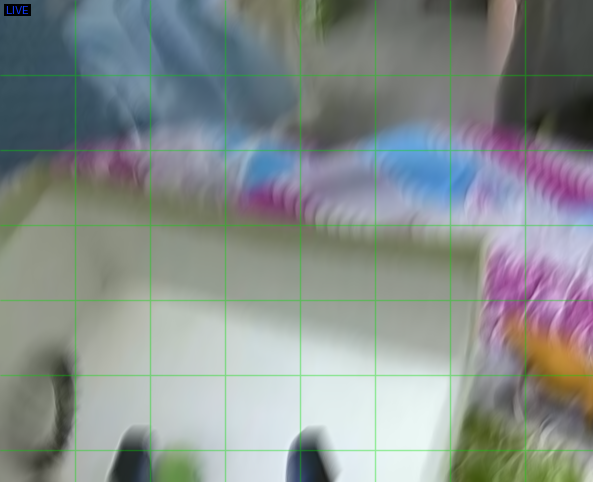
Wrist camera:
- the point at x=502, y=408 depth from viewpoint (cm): 27
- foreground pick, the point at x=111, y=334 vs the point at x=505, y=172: point at x=111, y=334
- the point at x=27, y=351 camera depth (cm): 29
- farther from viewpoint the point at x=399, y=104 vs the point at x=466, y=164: point at x=399, y=104
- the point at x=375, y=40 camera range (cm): 137
